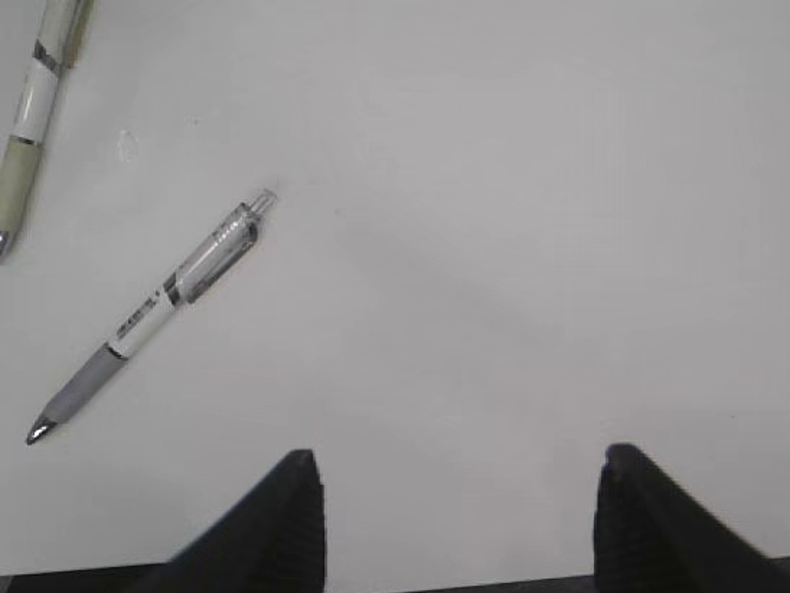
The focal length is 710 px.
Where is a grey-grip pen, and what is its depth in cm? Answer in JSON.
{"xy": [152, 315], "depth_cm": 30.8}
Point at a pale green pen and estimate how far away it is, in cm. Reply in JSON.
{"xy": [36, 101], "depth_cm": 29.8}
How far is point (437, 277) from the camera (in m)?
0.329
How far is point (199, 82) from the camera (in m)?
0.312
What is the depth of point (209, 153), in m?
0.315
